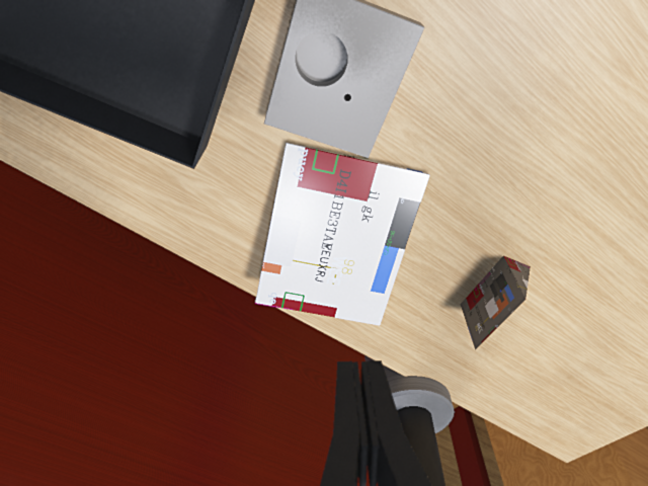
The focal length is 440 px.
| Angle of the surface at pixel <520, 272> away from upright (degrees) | 0 deg |
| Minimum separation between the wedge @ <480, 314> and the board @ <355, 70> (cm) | 15.0 centimeters |
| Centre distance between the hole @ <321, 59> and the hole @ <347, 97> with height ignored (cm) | 2.7 centimeters |
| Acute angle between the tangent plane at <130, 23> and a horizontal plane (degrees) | 0 deg |
